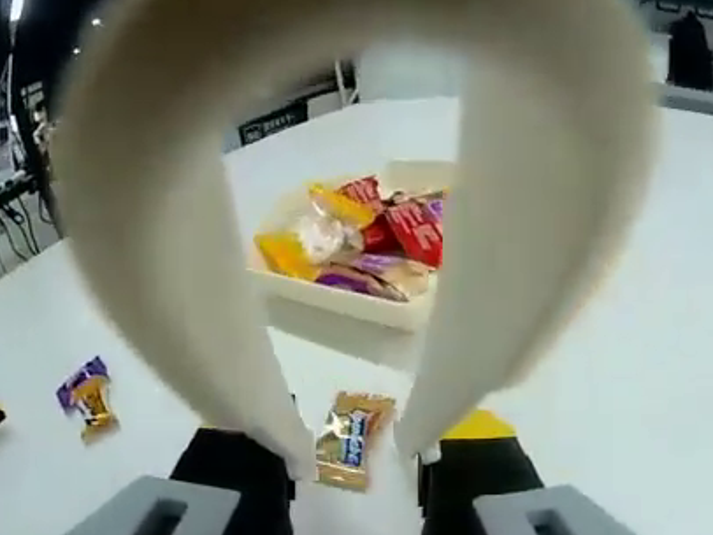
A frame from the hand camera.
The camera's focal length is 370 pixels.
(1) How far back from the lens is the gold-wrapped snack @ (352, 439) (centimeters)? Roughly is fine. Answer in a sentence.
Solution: The range from the camera to the gold-wrapped snack @ (352, 439) is 15 centimetres.
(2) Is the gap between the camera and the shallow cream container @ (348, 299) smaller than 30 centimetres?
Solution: yep
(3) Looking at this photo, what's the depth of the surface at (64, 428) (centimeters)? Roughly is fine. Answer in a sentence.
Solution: The depth of the surface at (64, 428) is 16 centimetres.
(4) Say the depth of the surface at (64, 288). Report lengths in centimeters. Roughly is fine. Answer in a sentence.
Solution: Seen from the camera, the surface at (64, 288) lies at a depth of 32 centimetres.
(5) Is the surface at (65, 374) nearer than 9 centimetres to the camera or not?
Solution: nope
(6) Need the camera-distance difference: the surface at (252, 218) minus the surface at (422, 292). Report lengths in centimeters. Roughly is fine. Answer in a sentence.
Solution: Seen from the camera, the surface at (252, 218) lies further off than the surface at (422, 292) by about 22 centimetres.
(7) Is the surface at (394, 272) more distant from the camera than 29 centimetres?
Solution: nope
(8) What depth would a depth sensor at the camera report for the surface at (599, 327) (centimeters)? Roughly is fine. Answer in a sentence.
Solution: Relative to the camera, the surface at (599, 327) sits at a depth of 17 centimetres.
